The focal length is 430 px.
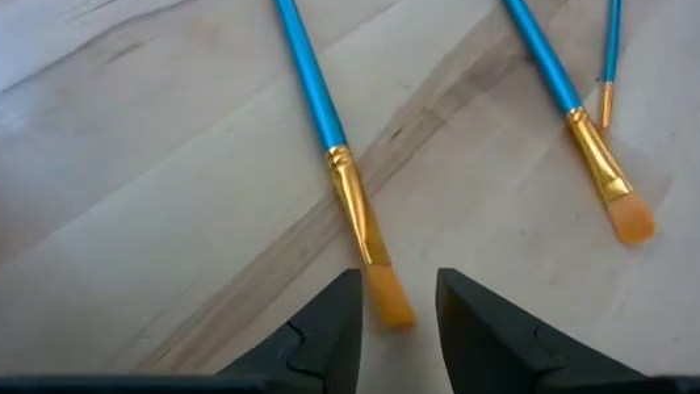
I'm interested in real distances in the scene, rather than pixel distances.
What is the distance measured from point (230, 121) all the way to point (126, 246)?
51 mm

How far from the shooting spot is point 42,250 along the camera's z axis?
112 mm

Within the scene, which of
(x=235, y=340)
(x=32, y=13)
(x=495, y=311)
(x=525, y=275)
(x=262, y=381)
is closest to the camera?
(x=262, y=381)

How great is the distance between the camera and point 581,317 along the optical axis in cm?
12.5

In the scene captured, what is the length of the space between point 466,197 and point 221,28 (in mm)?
110

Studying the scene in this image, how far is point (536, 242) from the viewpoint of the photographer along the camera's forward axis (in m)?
0.14

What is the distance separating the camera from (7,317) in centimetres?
10.3

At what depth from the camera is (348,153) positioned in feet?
0.45

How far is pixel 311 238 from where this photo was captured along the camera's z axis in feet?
0.41

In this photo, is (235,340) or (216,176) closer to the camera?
(235,340)

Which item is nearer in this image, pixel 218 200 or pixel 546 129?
pixel 218 200

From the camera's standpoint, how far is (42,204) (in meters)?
0.12

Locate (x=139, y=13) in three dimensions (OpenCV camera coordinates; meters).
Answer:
(-0.077, -0.067, 0.160)

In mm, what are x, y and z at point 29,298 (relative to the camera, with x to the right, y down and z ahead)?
(-79, 25, 106)

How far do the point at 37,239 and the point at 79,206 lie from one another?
0.01 metres

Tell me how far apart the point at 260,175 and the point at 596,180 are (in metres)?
0.12

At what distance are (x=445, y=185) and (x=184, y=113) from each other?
3.50 inches

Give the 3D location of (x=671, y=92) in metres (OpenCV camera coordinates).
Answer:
(0.144, -0.047, 0.185)

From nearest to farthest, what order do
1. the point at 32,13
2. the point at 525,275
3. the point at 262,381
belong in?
1. the point at 262,381
2. the point at 525,275
3. the point at 32,13

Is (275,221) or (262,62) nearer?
(275,221)

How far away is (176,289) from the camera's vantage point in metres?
0.11

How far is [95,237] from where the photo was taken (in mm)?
116

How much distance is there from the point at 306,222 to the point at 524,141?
88mm
